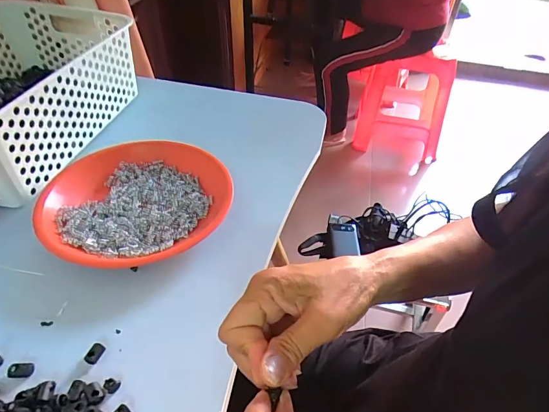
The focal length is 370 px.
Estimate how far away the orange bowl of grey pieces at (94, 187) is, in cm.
42.2
